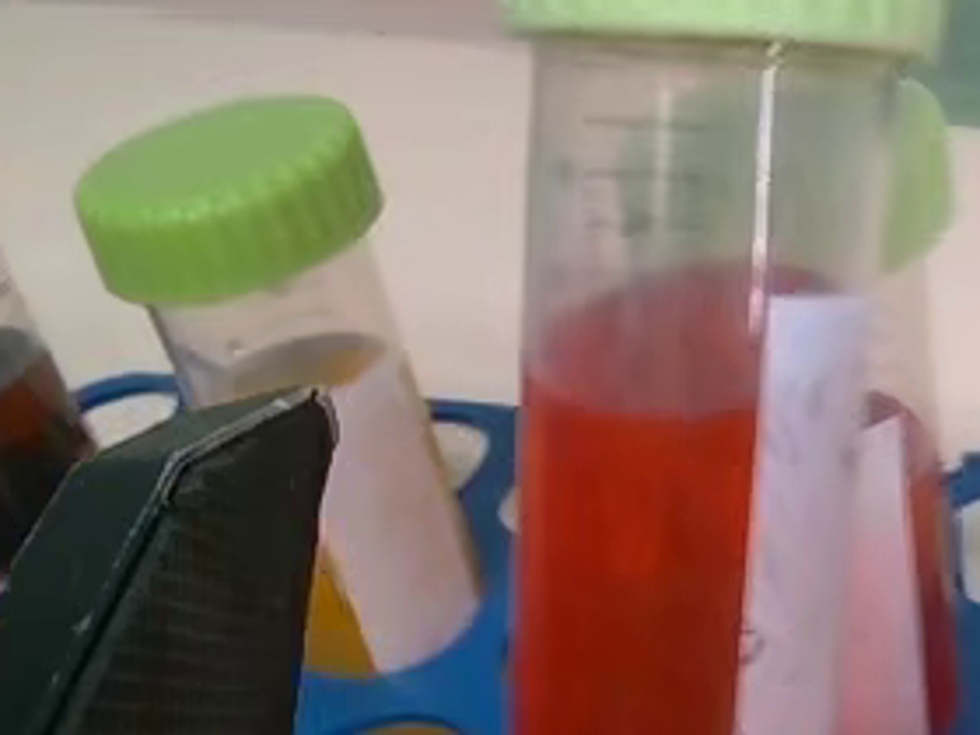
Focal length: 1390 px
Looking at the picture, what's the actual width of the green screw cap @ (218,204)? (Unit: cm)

3.2 cm

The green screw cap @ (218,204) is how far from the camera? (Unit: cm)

14.8 cm

